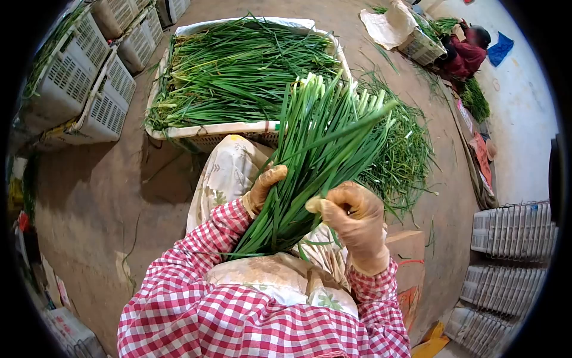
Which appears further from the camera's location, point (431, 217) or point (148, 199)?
point (431, 217)

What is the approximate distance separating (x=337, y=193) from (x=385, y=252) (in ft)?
0.385

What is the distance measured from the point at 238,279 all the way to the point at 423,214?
122.0 cm

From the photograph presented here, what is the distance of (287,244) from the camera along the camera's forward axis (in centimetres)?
30.6

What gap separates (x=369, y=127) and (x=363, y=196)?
3.09 inches

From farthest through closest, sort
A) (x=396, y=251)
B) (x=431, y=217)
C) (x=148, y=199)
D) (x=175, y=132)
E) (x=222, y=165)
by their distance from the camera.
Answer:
1. (x=431, y=217)
2. (x=148, y=199)
3. (x=396, y=251)
4. (x=175, y=132)
5. (x=222, y=165)

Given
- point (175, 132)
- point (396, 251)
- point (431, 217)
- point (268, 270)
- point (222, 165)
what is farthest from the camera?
point (431, 217)

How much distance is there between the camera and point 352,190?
0.203m

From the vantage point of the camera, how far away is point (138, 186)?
0.702 metres

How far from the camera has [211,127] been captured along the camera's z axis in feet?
1.461

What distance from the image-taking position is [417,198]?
934mm

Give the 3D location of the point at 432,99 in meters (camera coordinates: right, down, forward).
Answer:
(1.349, -0.734, 1.123)

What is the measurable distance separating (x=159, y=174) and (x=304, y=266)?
79.1 cm

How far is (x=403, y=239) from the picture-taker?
23.72 inches

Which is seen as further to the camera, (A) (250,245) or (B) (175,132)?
(B) (175,132)

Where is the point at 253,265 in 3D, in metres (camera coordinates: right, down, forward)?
(-0.049, 0.133, 0.262)

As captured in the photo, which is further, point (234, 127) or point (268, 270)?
point (234, 127)

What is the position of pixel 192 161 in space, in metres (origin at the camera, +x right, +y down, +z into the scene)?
(-0.425, -0.085, 0.765)

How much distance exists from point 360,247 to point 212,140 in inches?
21.25

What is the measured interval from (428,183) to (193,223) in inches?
52.94

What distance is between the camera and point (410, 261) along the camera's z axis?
58.2cm

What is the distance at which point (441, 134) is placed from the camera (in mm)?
1071

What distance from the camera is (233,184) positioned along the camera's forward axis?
384 millimetres
